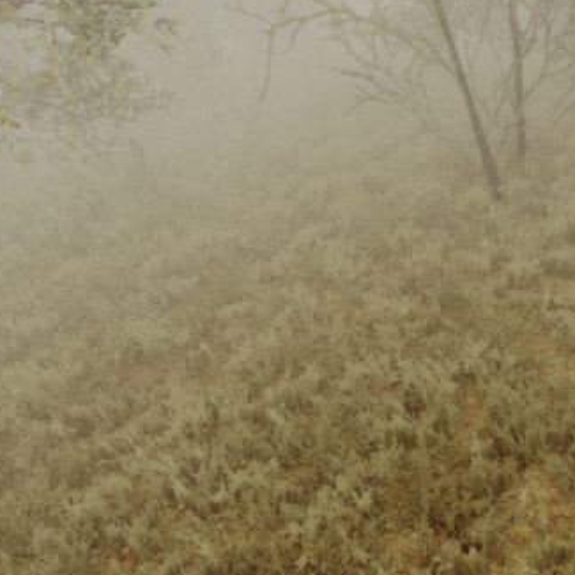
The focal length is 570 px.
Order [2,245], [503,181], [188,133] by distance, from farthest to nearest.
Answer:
[188,133] → [2,245] → [503,181]

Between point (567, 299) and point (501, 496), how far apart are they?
2252 millimetres

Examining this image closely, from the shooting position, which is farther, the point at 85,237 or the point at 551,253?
the point at 85,237

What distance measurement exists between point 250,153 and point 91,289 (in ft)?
15.8

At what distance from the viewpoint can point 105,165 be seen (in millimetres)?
13742

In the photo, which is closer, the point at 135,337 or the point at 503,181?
the point at 135,337

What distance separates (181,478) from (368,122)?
8.89m

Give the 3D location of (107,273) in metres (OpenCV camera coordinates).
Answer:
(-2.27, -0.25, 8.02)

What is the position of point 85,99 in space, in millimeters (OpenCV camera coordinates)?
(-3161, -3060, 9508)

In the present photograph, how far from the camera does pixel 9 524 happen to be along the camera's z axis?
16.6ft

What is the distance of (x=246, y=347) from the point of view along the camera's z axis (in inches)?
226

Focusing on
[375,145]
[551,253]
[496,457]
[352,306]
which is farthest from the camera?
[375,145]

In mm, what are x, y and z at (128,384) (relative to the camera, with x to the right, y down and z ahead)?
(-1681, 1008, 6949)

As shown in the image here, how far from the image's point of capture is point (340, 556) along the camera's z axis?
4.12m

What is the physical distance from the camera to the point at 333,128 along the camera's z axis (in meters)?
12.2

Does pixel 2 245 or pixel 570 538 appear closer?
pixel 570 538

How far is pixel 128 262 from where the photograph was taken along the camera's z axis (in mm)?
9075

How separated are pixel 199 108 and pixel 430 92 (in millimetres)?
6895

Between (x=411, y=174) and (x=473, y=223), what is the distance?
157cm

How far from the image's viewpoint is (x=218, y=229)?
8578 mm

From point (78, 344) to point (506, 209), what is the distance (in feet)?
18.0

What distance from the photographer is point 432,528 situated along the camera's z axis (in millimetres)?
4247

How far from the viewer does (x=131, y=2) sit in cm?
563
